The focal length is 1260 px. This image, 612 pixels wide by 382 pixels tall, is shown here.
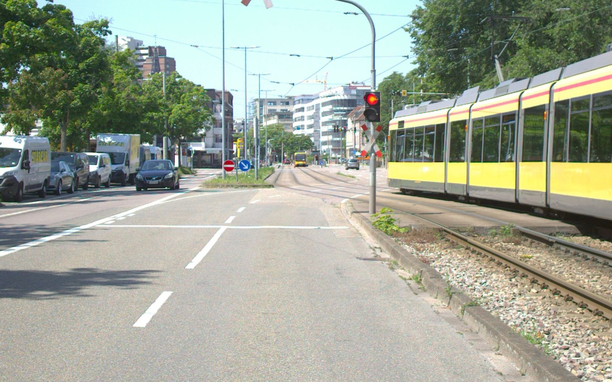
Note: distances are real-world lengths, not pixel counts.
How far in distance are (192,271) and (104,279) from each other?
167 cm

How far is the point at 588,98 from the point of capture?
2466 centimetres

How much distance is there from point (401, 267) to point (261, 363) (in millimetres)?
9296

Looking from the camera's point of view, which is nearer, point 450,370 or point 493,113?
point 450,370

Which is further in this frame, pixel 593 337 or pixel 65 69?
pixel 65 69

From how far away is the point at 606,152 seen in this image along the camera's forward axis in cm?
2300

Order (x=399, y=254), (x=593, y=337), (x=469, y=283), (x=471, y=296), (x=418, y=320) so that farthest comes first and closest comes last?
(x=399, y=254) → (x=469, y=283) → (x=471, y=296) → (x=418, y=320) → (x=593, y=337)

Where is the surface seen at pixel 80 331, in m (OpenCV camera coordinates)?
(-1.98, 1.22, 11.10)

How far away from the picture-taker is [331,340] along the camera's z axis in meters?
10.7

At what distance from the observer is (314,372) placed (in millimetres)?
9145

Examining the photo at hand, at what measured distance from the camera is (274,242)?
74.9ft

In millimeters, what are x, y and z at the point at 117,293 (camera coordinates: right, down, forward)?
(-2110, 1144, 14190)

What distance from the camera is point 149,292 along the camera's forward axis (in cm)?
1434

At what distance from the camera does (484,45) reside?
250 feet

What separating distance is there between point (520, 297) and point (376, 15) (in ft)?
57.1

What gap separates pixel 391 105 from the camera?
100 feet

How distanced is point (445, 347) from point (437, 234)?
42.6 feet

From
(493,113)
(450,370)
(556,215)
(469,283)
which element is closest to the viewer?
(450,370)

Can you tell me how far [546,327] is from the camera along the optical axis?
1164 cm

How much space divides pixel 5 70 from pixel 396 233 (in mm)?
30510

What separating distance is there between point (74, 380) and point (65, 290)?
5.91 meters

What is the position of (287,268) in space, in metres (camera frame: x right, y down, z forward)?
(-0.26, 1.08, 17.74)

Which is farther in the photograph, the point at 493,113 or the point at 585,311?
the point at 493,113
